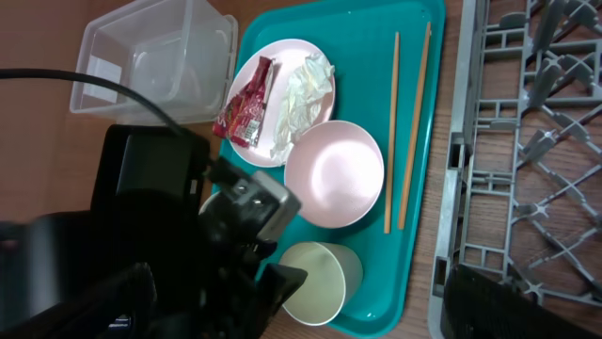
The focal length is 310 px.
If a sensor reports each object's distance from the lens in meters, which reading would be higher, the red wrapper or the white cup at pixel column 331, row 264?
the red wrapper
If the gripper sweeps from the far left of the camera view to the far right, does it pass the red wrapper after or before passing its current position?
before
To help someone find the white cup, should I tell them to look right of the red wrapper in the image?
yes
If paint floods the photo upward from the bottom, does the red wrapper stay clear of it longer than the white cup?
yes
With equal real widths, which would appear narrower in the image: the red wrapper or the white cup?
the red wrapper
